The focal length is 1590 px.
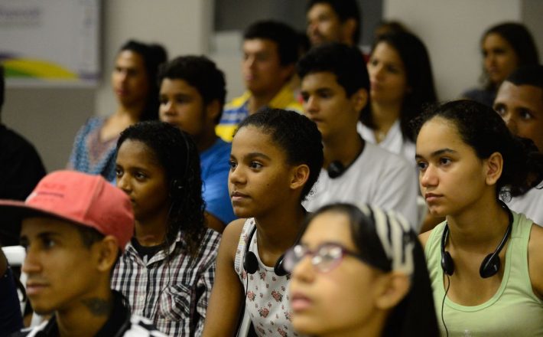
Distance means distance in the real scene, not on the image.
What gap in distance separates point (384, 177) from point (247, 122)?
1.48m

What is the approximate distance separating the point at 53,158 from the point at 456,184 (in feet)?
26.2

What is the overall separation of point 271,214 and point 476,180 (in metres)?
0.78

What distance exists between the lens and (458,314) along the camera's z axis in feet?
16.0

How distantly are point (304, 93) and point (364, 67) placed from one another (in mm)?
358

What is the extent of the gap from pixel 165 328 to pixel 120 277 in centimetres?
31

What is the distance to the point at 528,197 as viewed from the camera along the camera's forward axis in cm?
601

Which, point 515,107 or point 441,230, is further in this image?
point 515,107

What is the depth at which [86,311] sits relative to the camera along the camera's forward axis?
4.15 meters

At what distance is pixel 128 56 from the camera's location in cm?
942

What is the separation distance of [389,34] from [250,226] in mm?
3280

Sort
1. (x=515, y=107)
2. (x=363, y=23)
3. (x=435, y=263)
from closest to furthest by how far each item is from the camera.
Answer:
(x=435, y=263)
(x=515, y=107)
(x=363, y=23)

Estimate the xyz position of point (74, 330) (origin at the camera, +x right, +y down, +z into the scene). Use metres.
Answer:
(-0.52, 0.42, 4.18)

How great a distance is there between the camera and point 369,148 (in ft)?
23.5

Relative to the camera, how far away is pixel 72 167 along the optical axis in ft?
30.0

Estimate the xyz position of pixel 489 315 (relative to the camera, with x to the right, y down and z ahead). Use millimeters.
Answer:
(652, 439, 4771)

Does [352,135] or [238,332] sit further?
[352,135]

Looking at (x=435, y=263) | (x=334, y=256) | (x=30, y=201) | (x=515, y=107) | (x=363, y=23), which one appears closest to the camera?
(x=334, y=256)

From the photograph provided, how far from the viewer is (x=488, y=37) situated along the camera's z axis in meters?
8.88

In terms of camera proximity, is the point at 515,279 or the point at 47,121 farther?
the point at 47,121

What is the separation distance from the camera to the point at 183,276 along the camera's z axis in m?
5.64

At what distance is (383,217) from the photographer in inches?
140

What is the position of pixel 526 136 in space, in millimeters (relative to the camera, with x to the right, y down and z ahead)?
(1050, -131, 6551)
